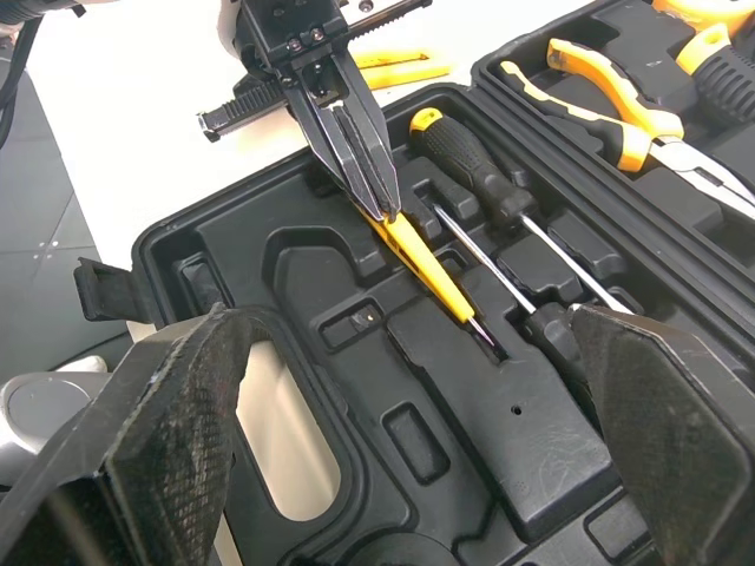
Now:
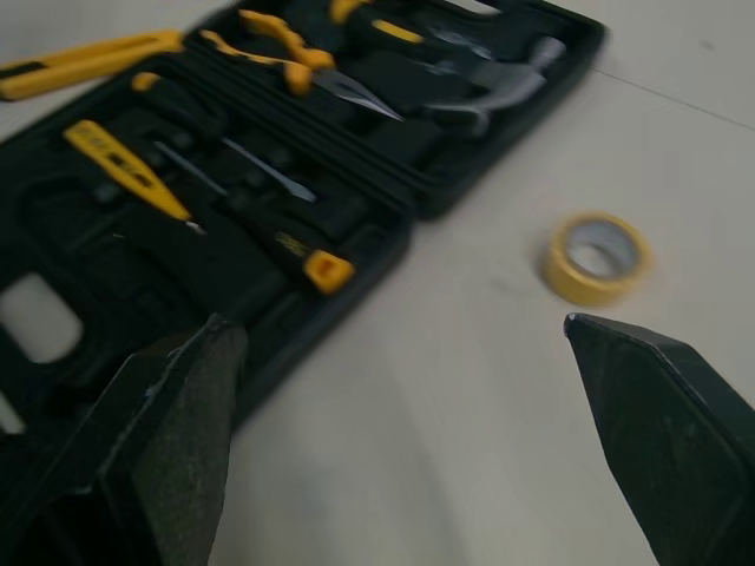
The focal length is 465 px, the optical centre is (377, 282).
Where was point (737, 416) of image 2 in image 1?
on the gripper
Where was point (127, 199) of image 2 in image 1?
[393, 274]
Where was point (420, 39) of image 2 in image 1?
out of view
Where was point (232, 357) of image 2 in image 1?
on the gripper
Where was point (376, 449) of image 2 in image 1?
out of view
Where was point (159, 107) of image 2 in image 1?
[442, 158]
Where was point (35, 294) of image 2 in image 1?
[273, 380]
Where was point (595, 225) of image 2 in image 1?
out of view
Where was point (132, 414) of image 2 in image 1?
on the gripper
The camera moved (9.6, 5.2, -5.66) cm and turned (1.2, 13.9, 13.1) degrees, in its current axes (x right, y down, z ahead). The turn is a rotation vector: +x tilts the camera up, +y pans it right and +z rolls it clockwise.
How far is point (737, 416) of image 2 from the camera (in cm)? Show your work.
In image 1: it moves with the camera, so can't triangulate
Depth ≈ 5.9 cm
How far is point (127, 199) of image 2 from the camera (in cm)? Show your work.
In image 1: (393, 274)
Lens distortion: small
Corrected for the turn = (393, 274) rotated by (-1.2, -13.9, -13.1) degrees = (279, 293)
Disparity in x = 279 - 127 = 152 px
Pixels from centre = 279 - 377 = -98 px
Depth = (focal length * move right - pixels from centre * move ahead) / disparity = (465 * 9.6 - (-98) * (-5.66)) / 152 = (4464 - 554.68) / 152 = 3909.32 / 152 = 25.7 cm
